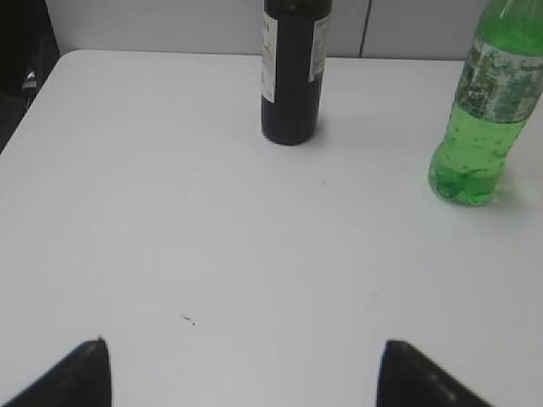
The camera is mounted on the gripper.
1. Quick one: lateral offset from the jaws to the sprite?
Right: 18.8 centimeters
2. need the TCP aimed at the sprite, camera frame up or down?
Up
